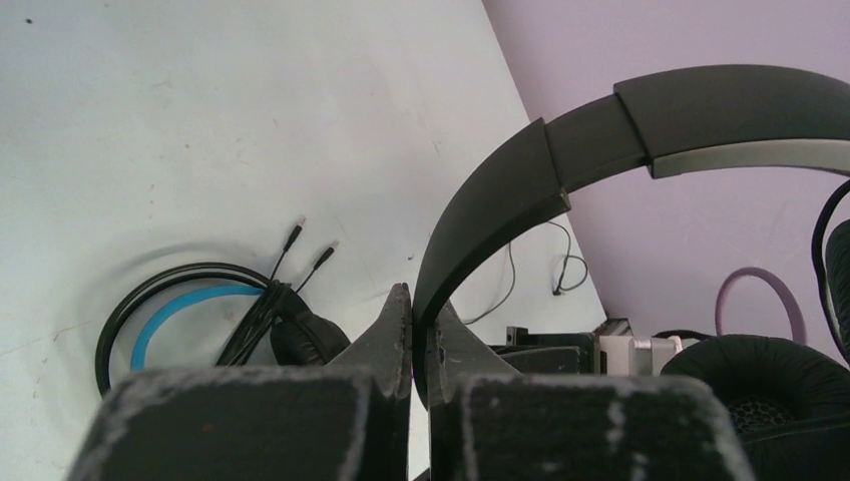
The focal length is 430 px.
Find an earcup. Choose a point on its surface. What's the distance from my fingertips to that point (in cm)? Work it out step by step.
Where the fingertips would meet: at (420, 292), depth: about 14.9 cm
Earcup: at (308, 340), depth: about 40.1 cm
Forward = object depth - fingertip depth = 40.1 - 14.9 = 25.2 cm
Right of the fingertips: about -10.9 cm
Down from the fingertips: about 7.4 cm
Straight-line distance = sqrt(forward^2 + right^2 + down^2) = sqrt(25.2^2 + (-10.9)^2 + 7.4^2) = 28.4 cm
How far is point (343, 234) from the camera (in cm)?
53.9
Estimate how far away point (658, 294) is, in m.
0.774
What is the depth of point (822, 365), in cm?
15.4
